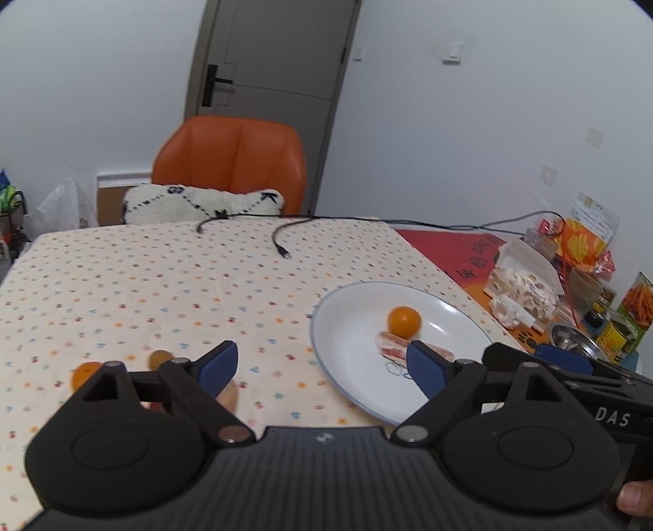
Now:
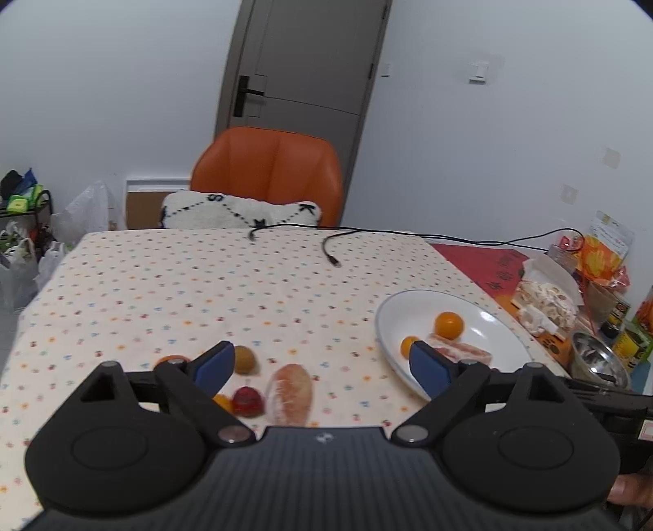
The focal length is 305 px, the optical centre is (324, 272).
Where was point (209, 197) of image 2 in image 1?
[169, 189]
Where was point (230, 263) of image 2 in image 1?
[172, 259]
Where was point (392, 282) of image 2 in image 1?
[346, 273]
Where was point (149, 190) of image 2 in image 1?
[119, 185]
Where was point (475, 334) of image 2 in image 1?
[436, 331]
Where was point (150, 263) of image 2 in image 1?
[93, 263]
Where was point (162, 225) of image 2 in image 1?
[123, 220]
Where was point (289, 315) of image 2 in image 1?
[224, 313]
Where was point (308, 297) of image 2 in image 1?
[248, 293]
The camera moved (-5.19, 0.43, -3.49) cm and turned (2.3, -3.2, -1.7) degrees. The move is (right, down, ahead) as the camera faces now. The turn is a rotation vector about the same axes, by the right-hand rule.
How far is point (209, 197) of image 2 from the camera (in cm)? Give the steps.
In image 1: (169, 189)
Lens distortion: too large to triangulate
Depth ≈ 82.5 cm
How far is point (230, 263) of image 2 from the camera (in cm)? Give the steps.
In image 1: (172, 259)
Lens distortion: too large to triangulate
Depth ≈ 43.3 cm
